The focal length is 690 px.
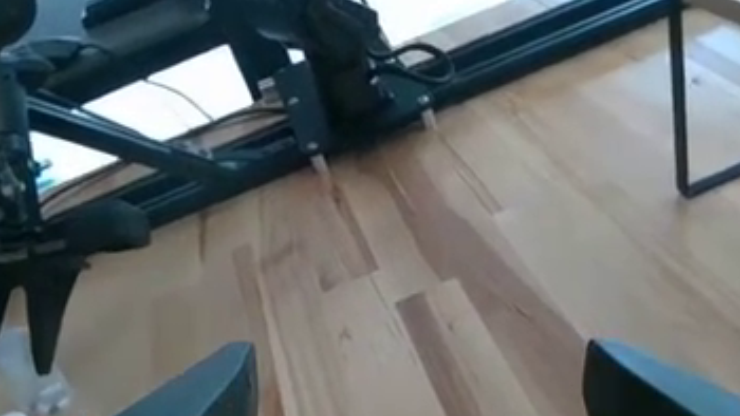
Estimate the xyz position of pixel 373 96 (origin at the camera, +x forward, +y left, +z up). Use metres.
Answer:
(0.627, -0.003, 0.100)

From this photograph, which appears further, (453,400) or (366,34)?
(366,34)

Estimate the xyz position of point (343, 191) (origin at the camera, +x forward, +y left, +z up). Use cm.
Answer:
(58.4, 2.2, 1.4)

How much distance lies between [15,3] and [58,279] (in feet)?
0.544

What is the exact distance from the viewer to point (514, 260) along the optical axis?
454mm

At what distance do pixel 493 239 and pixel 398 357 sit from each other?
0.115 m

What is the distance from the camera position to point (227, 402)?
0.276 ft

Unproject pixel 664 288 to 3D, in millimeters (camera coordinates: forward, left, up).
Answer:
(397, -172, -47)

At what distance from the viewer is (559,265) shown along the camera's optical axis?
438 mm

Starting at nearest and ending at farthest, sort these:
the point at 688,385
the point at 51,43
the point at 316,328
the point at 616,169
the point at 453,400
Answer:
the point at 688,385, the point at 453,400, the point at 316,328, the point at 616,169, the point at 51,43

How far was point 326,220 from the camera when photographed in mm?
557

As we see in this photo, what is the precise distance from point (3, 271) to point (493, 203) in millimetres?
331

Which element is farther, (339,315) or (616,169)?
(616,169)

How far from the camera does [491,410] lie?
36.4 cm

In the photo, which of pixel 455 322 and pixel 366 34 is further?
pixel 366 34

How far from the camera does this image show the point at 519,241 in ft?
1.530

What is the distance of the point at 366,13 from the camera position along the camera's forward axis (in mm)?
608

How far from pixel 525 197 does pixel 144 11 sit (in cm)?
70.4

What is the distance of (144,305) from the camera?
53.9cm

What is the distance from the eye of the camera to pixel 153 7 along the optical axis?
989mm

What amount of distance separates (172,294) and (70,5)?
2.346 feet

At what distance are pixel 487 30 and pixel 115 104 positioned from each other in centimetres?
52.3

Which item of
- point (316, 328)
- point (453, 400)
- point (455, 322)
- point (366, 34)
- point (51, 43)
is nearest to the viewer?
point (453, 400)
